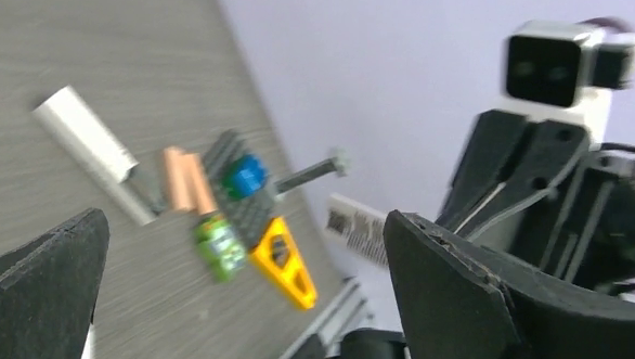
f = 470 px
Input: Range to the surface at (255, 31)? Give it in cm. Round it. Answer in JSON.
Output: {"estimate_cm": 85}
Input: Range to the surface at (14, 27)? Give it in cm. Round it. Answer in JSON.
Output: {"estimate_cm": 41}
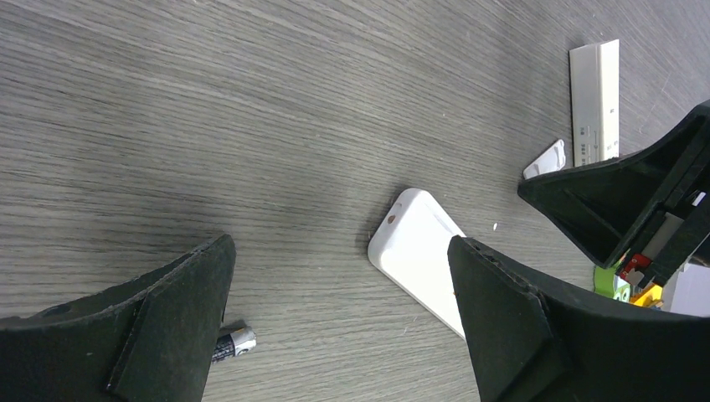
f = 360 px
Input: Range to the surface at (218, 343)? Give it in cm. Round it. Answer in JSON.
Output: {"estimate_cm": 15}
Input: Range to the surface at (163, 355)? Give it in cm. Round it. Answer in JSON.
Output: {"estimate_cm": 9}
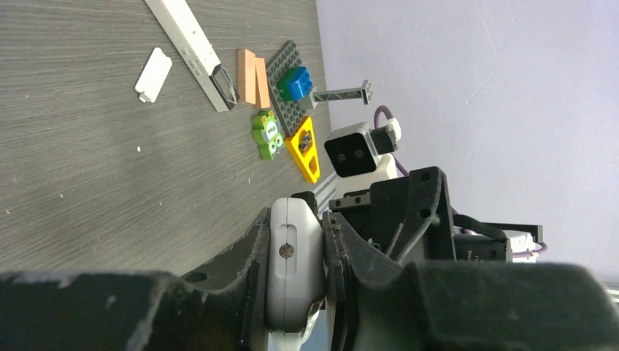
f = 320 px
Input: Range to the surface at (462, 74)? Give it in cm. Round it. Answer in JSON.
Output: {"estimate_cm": 66}
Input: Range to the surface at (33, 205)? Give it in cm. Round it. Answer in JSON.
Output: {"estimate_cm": 24}
